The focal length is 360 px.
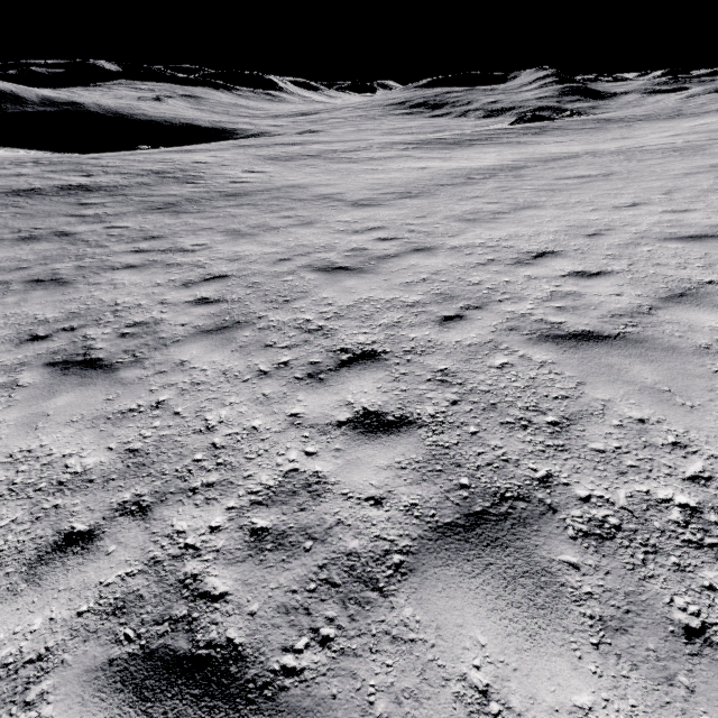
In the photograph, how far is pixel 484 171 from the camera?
52.2ft

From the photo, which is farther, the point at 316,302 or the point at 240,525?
the point at 316,302

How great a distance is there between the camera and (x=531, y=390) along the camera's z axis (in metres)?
3.19

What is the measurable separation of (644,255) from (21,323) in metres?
9.68

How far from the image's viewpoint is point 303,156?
79.4 ft

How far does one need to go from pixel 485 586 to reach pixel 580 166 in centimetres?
1711

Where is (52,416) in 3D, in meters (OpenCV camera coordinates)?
(-3.17, 0.60, 3.71)

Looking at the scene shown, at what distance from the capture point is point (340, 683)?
1.67 meters

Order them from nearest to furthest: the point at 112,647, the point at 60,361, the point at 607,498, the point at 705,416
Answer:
1. the point at 112,647
2. the point at 607,498
3. the point at 705,416
4. the point at 60,361

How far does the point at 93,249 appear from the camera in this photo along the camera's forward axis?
8781 mm

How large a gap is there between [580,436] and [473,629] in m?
1.62

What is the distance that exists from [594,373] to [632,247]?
3.89 m

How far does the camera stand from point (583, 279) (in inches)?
197

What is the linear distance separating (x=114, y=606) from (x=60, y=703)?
416 mm

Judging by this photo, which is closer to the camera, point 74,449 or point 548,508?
point 548,508

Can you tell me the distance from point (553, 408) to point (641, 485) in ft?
2.62

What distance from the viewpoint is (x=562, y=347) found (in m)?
3.68

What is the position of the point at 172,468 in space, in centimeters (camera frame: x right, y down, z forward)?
(-152, 89, 292)

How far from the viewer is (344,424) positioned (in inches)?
123

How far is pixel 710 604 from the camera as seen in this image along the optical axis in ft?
5.77

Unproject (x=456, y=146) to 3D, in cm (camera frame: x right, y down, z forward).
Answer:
(727, -1592, 2689)

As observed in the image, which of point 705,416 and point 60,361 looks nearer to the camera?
point 705,416

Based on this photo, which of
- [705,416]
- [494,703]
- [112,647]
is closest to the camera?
[494,703]
